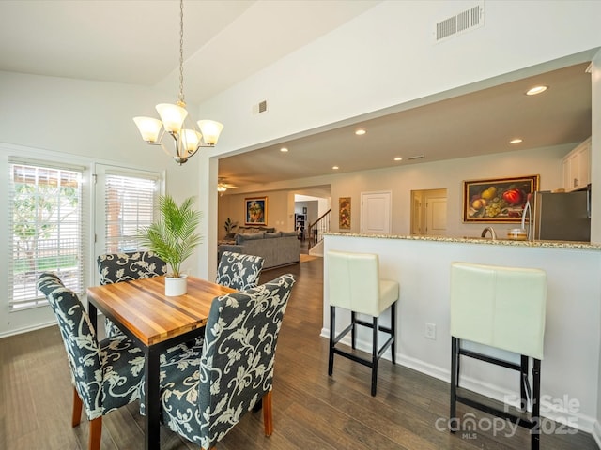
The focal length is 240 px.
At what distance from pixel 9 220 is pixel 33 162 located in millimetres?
683

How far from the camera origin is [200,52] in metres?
2.69

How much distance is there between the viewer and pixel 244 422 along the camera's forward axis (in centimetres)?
159

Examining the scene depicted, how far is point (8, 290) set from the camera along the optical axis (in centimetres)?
265

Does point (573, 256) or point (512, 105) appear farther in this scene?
point (512, 105)

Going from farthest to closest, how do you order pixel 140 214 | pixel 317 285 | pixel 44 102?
pixel 317 285
pixel 140 214
pixel 44 102

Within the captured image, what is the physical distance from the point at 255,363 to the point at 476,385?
1.83 m

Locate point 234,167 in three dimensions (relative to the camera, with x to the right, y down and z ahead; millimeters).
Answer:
(-1816, -1584, 6586)

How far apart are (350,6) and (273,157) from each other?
3621mm

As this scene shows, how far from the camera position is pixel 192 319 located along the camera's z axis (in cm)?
136

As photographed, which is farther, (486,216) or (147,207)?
(486,216)

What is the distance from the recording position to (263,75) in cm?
305

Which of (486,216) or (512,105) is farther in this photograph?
(486,216)

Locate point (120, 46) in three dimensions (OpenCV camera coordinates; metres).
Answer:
(-1.79, -1.78, 2.39)

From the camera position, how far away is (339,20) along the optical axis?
222 centimetres

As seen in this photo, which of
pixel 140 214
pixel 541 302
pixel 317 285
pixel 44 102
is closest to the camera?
pixel 541 302

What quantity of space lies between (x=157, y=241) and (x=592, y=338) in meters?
2.95

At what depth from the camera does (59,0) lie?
1758mm

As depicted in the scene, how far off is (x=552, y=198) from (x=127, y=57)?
487 cm

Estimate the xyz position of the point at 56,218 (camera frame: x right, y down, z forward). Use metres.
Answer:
(-2.94, -0.07, 2.90)

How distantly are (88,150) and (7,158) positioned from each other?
2.30ft

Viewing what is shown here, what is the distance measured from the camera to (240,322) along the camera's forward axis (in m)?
1.08

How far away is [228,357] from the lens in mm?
1080
